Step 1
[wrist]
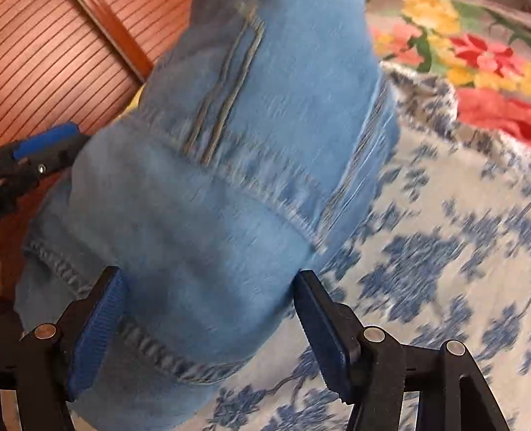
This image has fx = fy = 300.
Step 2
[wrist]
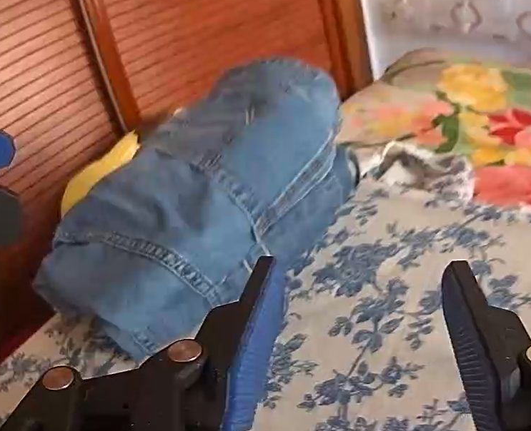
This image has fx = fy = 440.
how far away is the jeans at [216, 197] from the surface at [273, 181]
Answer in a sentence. The distance is about 4.5 centimetres.
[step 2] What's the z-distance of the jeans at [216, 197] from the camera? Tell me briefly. Estimated at 29.9 centimetres.
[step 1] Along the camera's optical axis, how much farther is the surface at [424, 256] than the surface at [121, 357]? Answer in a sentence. I'd say 6.5 centimetres.
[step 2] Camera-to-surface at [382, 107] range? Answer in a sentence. It's about 107.9 centimetres away.
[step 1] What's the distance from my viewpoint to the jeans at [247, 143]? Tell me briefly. Roughly 10.9 centimetres.
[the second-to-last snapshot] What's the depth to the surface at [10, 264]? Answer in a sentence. I'd say 53.0 centimetres.
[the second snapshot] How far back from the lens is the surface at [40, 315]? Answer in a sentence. It's about 84.0 centimetres away.
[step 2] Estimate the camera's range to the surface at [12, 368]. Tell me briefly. About 35.1 centimetres.
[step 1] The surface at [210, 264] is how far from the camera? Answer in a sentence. I'd say 10.5 centimetres.
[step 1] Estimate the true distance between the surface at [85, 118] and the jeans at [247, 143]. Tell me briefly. 63.7 centimetres or so.
